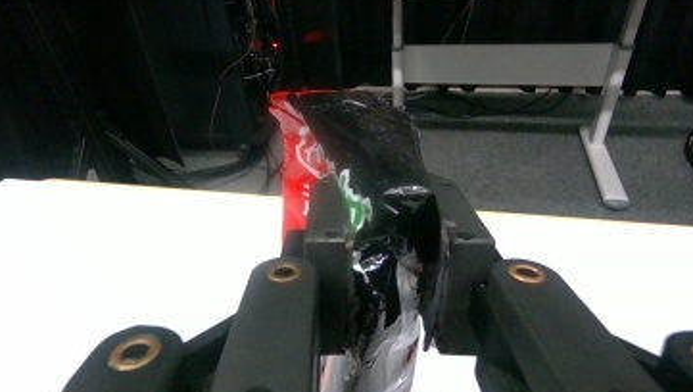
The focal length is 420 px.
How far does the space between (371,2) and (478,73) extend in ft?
2.030

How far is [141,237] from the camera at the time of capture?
418mm

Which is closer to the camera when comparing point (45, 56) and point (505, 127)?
point (45, 56)

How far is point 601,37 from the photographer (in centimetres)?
157.2

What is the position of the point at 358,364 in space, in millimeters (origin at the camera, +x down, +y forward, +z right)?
(35, 89, 2)

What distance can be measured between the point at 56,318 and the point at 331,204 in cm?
35.9

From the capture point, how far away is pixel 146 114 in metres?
1.407

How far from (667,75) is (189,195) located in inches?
89.89

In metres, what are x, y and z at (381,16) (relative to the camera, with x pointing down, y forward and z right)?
(-0.832, 1.919, 0.160)

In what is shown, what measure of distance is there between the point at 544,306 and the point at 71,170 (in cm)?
164.6

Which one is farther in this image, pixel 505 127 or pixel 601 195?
pixel 505 127

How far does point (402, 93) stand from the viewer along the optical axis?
1.716 meters

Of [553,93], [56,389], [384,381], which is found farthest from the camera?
[553,93]

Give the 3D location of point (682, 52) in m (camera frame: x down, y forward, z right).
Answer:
(-0.639, 1.865, 1.499)

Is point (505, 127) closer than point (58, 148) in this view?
No

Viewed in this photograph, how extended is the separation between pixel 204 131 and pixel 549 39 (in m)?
1.407

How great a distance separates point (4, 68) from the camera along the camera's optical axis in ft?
3.847

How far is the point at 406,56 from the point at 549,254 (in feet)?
4.716

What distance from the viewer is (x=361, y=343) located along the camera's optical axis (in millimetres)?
87

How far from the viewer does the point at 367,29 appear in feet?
6.442

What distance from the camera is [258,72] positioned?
181.2 cm

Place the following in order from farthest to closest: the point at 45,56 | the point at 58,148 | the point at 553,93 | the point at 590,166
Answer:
the point at 553,93 > the point at 590,166 > the point at 58,148 > the point at 45,56

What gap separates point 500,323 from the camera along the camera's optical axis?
7.0 cm
